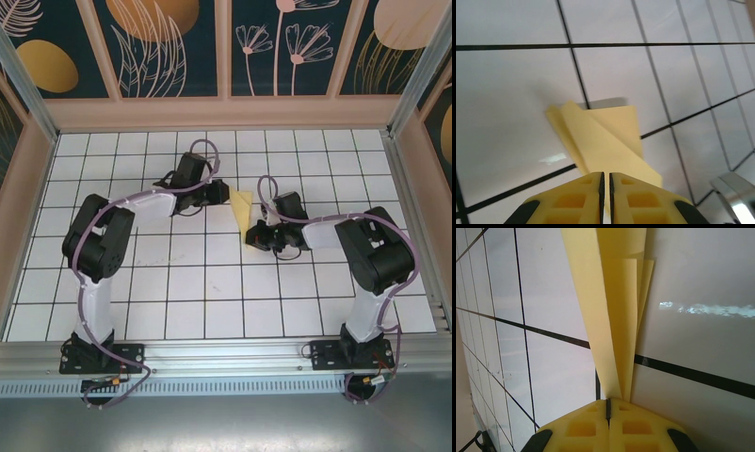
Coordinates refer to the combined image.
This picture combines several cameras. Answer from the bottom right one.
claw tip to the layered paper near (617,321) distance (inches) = 2
